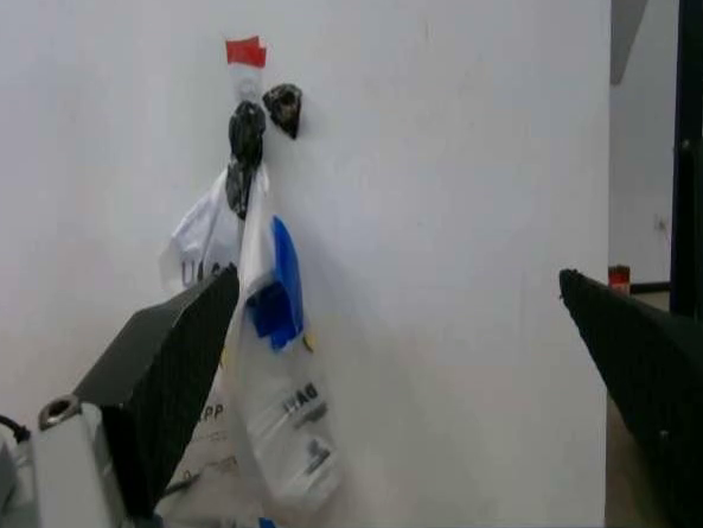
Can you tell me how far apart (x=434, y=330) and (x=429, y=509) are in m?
0.211

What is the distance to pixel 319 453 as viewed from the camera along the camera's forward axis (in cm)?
56.4

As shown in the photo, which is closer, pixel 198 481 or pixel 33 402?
pixel 198 481

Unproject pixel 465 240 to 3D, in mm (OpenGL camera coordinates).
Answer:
(164, 26, -554)

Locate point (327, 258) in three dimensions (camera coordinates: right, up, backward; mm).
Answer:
(-36, 7, -574)

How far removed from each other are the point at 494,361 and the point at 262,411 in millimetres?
338

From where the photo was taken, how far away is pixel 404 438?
581 millimetres

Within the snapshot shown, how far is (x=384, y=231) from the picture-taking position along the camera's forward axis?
0.564 meters

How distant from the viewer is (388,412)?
1.904 feet

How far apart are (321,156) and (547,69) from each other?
0.328 m

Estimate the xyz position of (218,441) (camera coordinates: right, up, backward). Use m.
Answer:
(-0.189, -0.189, -0.544)

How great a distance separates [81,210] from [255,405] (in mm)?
369

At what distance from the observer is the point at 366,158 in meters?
0.559

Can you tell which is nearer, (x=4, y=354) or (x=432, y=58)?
(x=432, y=58)

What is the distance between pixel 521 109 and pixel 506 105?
0.067 feet

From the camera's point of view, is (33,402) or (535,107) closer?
(535,107)

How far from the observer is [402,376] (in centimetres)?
57.5

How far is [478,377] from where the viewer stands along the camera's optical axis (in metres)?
0.565

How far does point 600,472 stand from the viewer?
1.836 feet

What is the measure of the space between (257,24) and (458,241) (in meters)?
0.373

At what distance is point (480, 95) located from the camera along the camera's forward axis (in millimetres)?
539
